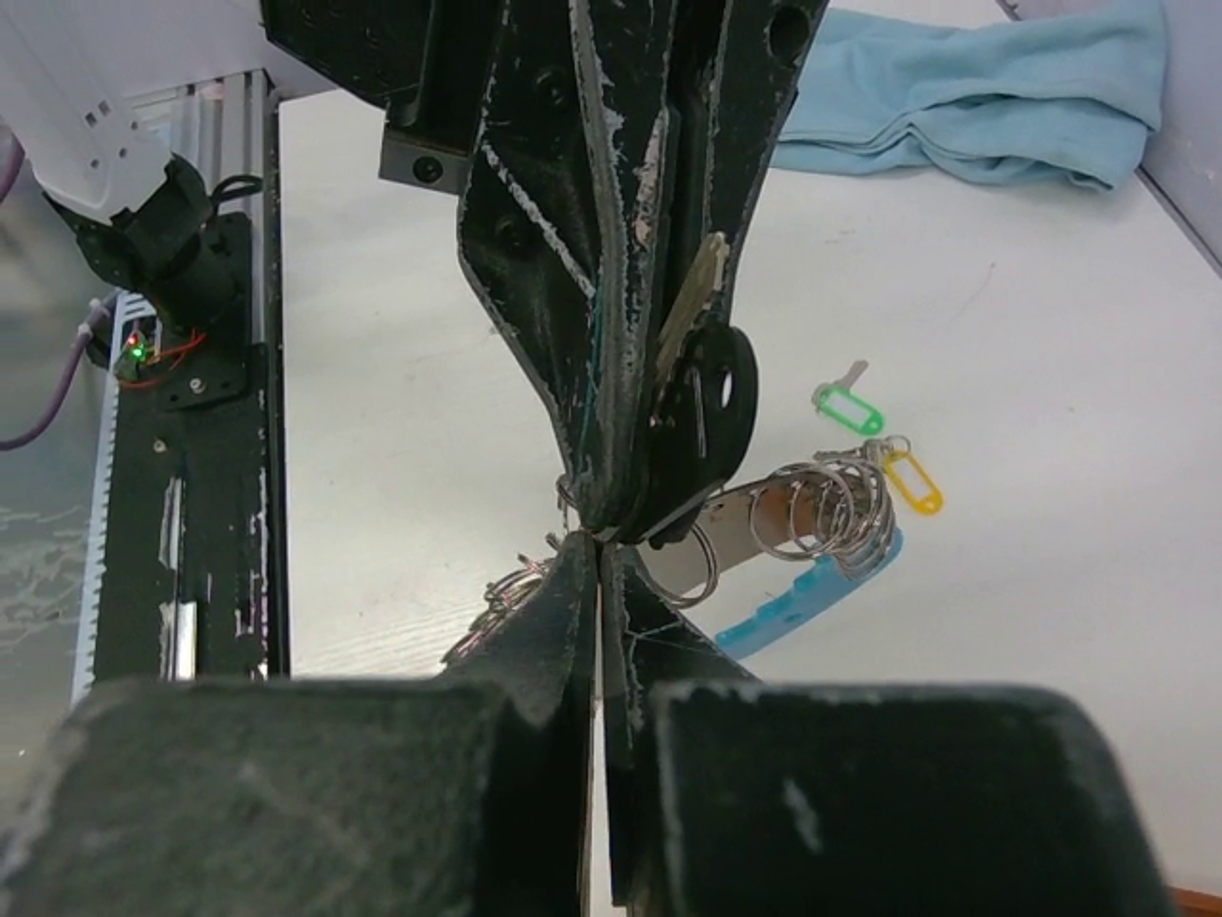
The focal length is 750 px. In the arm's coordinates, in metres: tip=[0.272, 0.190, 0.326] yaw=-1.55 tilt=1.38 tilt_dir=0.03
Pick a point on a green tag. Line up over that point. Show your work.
Green tag: at (842, 405)
Spot straight below the gripper: (601, 545)
Offset right in the picture ~ 0.146 m
Offset up in the picture ~ 0.223 m
Picture right, in the arm's axes = (cos(yaw), sin(yaw)) = (cos(-1.55), sin(-1.55)) = (0.021, -1.000)
Picture up, in the arm's axes = (-sin(yaw), cos(yaw)) = (1.000, 0.021)
Move = offset right * picture right + offset up * picture up = 0.146 * (0.021, -1.000) + 0.223 * (1.000, 0.021) = (0.226, -0.141) m
New position = tip + move = (0.272, 0.190) + (0.226, -0.141) = (0.498, 0.049) m
Distance to move = sqrt(0.226**2 + (-0.141)**2) = 0.266 m
Lined up before the move (within 0.02 m)? 0.266 >= 0.02, so no
